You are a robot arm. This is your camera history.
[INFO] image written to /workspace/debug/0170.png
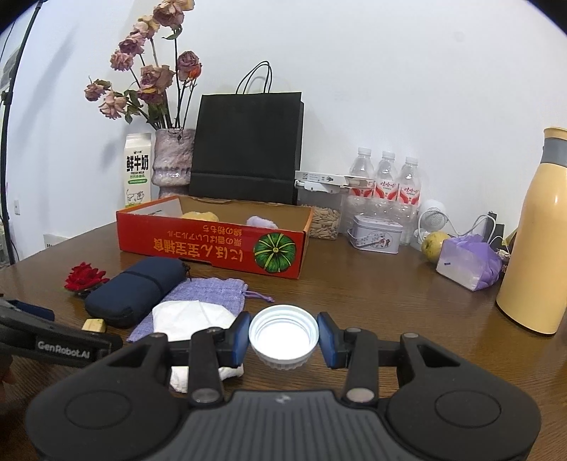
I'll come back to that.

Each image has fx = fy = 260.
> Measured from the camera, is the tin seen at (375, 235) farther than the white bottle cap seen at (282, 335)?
yep
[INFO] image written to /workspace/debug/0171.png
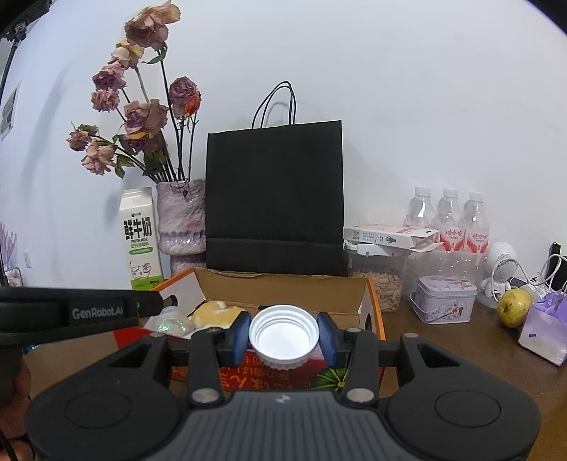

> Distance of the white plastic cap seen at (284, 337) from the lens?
about 5.2 inches
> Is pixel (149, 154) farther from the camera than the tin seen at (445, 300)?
yep
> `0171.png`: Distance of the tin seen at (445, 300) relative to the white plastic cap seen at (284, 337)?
about 14.4 inches
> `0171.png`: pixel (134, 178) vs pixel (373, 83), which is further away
pixel (134, 178)
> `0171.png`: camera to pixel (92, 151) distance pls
about 14.8 inches
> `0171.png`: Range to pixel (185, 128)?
about 22.2 inches
